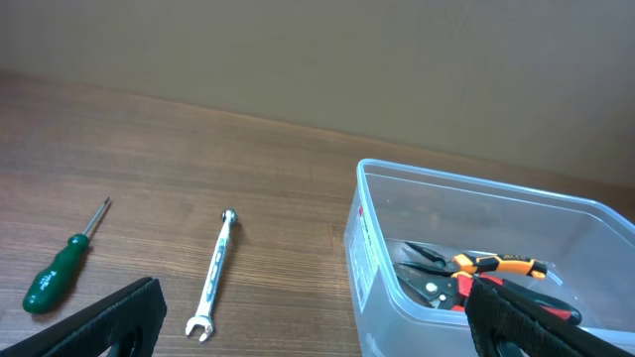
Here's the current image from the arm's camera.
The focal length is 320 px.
Q1. To avoid crossing, the arm entering from the image's left edge should take which object, the wrench at pixel <201, 318> or the green screwdriver at pixel <52, 282>?
(A) the wrench
(B) the green screwdriver
A1. B

Q2. Imagine looking back at the camera from the far side of the scene. Would the green screwdriver at pixel <52, 282> be on your right or left compared to the wrench at pixel <201, 318>?
(A) right
(B) left
A2. A

Q3. Assuming x increases rightward, does the container at pixel <463, 213> have a smaller x-coordinate than the image's centre pixel?
(A) yes
(B) no
A3. B

Q4. Which half of the photo, right or left, would you crop off to get rid of the part of the container at pixel <463, 213>?
(A) right
(B) left
A4. A

